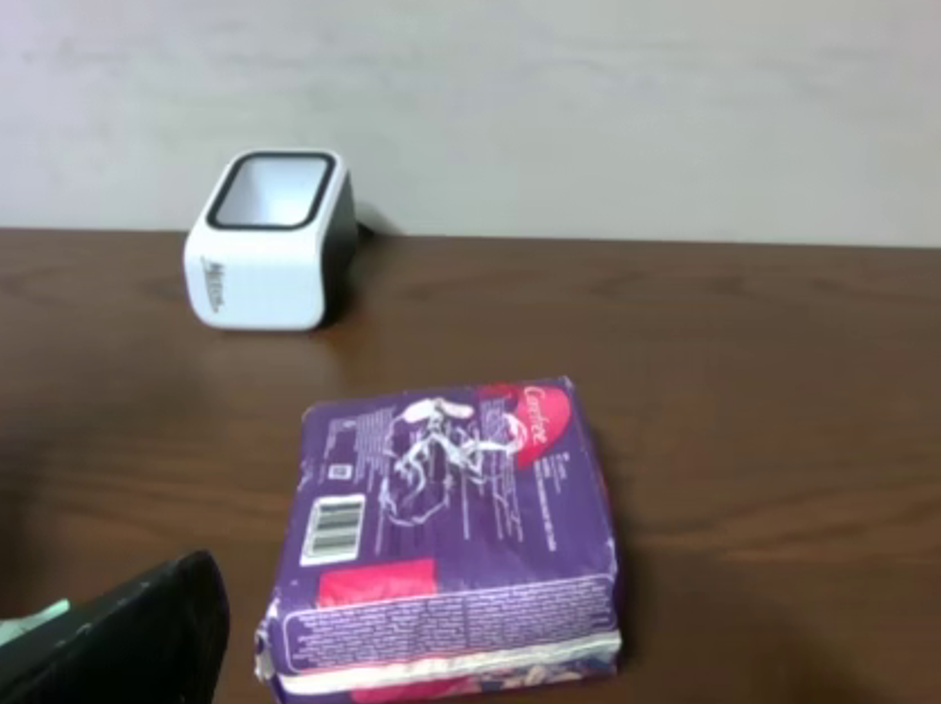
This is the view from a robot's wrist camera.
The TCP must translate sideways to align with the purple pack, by 1.7 inches left.
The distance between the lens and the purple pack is 9.4 inches.
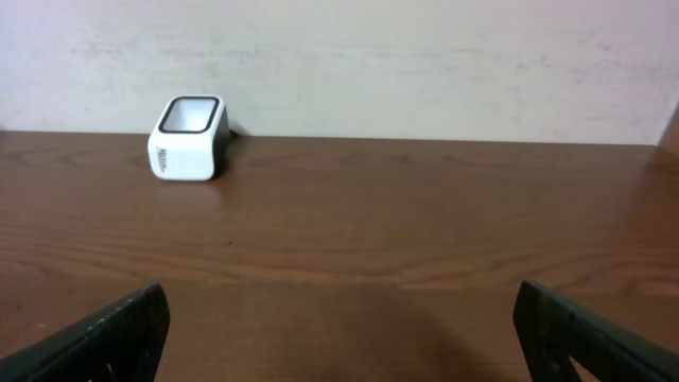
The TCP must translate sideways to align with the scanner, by 7.5 inches left.
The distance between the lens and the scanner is 17.5 inches.
